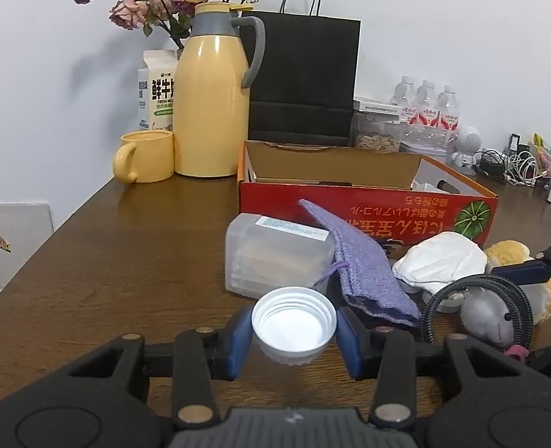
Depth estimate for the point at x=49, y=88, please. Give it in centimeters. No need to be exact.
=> roughly 72 centimeters
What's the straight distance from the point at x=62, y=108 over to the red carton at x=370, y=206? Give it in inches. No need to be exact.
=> roughly 33 inches
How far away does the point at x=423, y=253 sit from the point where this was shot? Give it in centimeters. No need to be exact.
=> roughly 31 centimeters
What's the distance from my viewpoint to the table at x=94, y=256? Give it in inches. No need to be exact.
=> roughly 13 inches
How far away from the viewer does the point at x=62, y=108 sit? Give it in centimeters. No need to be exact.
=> roughly 75 centimeters
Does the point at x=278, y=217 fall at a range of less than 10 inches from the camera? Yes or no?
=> no
